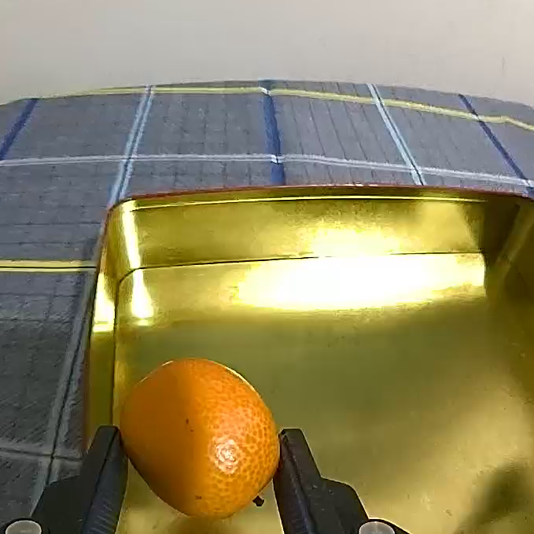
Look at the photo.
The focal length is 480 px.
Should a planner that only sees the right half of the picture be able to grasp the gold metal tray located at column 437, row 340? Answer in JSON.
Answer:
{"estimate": "yes"}
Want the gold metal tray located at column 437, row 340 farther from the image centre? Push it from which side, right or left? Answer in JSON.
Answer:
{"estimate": "left"}
